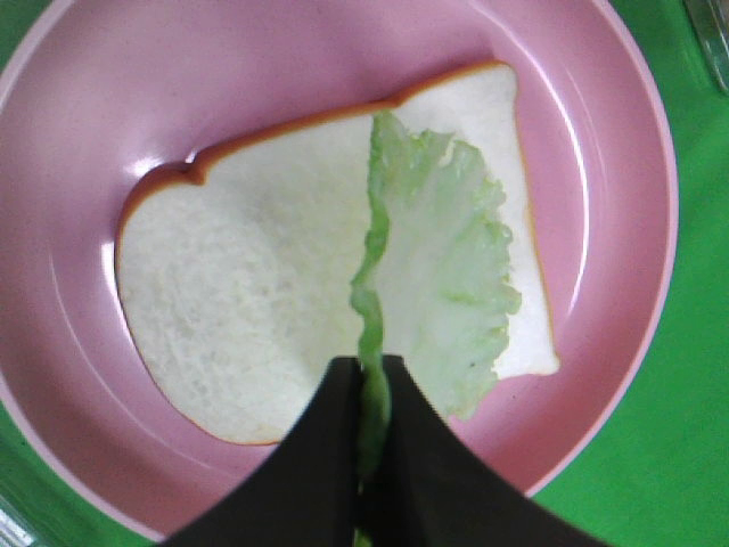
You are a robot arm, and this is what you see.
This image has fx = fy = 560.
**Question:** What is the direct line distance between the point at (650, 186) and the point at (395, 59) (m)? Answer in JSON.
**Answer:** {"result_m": 0.092}

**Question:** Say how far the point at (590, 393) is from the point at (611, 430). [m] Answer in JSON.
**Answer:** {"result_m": 0.051}

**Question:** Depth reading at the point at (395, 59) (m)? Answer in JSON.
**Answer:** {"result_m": 0.172}

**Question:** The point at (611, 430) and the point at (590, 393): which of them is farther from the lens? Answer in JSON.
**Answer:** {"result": "point at (611, 430)"}

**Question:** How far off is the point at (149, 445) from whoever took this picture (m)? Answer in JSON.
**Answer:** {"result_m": 0.183}

